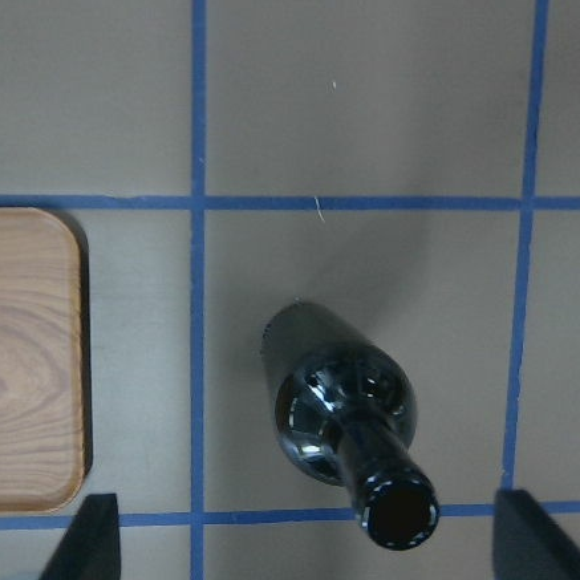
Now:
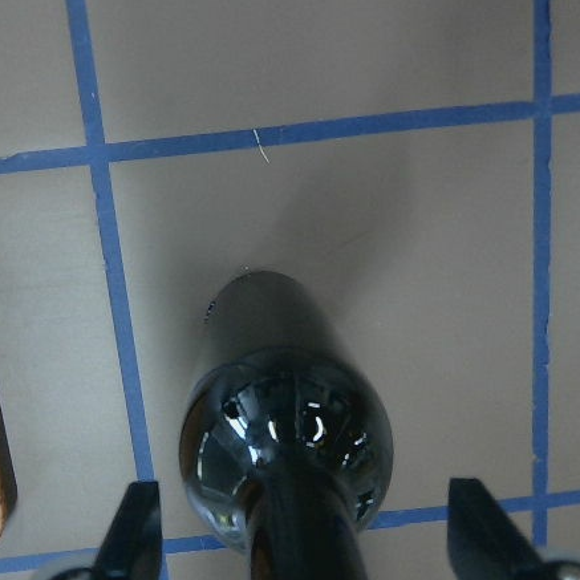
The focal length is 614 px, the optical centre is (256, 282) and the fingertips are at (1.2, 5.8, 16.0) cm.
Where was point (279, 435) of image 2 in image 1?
[347, 394]
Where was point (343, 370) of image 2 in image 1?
[389, 362]
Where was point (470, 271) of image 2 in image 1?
[465, 319]
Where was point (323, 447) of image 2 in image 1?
[377, 405]
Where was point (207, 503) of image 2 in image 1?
[295, 441]
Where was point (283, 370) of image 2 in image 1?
[346, 357]
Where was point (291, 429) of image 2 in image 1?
[355, 391]
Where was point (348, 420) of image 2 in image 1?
[392, 394]
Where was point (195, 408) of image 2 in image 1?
[287, 381]
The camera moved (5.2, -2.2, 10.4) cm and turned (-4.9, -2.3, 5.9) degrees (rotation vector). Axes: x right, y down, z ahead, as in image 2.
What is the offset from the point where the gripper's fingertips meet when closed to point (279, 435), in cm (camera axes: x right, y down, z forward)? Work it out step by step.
Same point in image 1: (347, 394)
Lens distortion: small
Without the rotation = (347, 394) rotated by (4.9, 2.3, -5.9) degrees = (379, 330)
Shift in y = 330 - 435 = -105 px
Pixels from centre = 330 - 282 = 48 px
Depth = (focal length * move down - pixels from centre * move ahead) / shift = (614 * (-2.2) - 48 * 10.4) / (-105) = (-1350.8 - 499.2) / (-105) = -1850 / (-105) = 17.6 cm
Right of the camera = (x - centre x) * depth / focal length = (279 - 256) * 17.6 / 614 = 0.7 cm
Down from the camera = (y - centre y) * depth / focal length = (435 - 282) * 17.6 / 614 = 4.4 cm
Offset = (right, down, depth) - fingertips = (0.7, 4.4, 17.6) - (1.2, 5.8, 16.0) = (-0.5, -1.4, 1.6) cm
Between the fingers? no
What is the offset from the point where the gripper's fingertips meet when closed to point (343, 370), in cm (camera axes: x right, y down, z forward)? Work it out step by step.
Same point in image 1: (389, 362)
Lens distortion: small
Without the rotation = (389, 362) rotated by (4.9, 2.3, -5.9) degrees = (419, 294)
Shift in x = 419 - 343 = 76 px
Pixels from centre = 419 - 256 = 163 px
Depth = (focal length * move right - pixels from centre * move ahead) / shift = (614 * 5.2 - 163 * 10.4) / 76 = (3192.8 - 1695.2) / 76 = 1497.6 / 76 = 19.7 cm
Right of the camera = (x - centre x) * depth / focal length = (343 - 256) * 19.7 / 614 = 2.8 cm
Down from the camera = (y - centre y) * depth / focal length = (370 - 282) * 19.7 / 614 = 2.8 cm
Offset = (right, down, depth) - fingertips = (2.8, 2.8, 19.7) - (1.2, 5.8, 16.0) = (1.6, -3.0, 3.7) cm
Between the fingers? no
